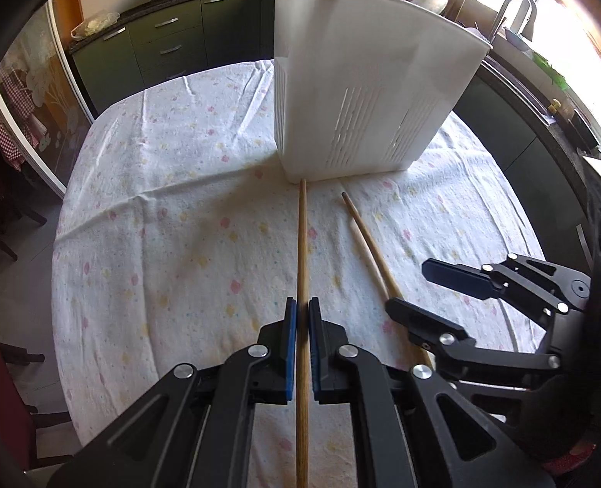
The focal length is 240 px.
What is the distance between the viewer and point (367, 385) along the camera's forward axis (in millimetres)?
61

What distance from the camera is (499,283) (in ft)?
0.356

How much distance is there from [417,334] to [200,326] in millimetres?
136

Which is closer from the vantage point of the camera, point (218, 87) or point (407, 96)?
point (407, 96)

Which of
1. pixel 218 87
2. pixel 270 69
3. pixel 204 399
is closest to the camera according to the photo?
pixel 204 399

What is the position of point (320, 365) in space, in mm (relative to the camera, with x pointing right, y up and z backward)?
(7, -42, -74)

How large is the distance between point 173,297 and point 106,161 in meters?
0.198

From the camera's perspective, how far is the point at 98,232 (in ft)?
0.530

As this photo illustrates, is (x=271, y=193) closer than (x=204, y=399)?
No

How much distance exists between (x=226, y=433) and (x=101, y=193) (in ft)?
0.833

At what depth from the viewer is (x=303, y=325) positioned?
11.5 centimetres

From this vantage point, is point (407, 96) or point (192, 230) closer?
point (407, 96)

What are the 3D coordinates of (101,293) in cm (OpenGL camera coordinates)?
(-16.4, -4.0, -14.2)

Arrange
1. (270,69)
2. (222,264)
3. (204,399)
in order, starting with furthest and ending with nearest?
1. (270,69)
2. (222,264)
3. (204,399)

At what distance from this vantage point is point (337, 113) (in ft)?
0.429

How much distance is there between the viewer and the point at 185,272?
0.518 ft

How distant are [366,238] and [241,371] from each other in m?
0.139

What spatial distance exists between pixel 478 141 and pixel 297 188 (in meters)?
0.323

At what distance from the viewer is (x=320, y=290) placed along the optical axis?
16.3 cm

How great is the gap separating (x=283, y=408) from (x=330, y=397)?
8.6 centimetres

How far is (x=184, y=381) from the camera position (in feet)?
0.194

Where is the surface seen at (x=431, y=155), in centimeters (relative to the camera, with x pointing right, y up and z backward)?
(15.2, 10.3, -23.2)

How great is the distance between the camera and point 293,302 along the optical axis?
0.118m
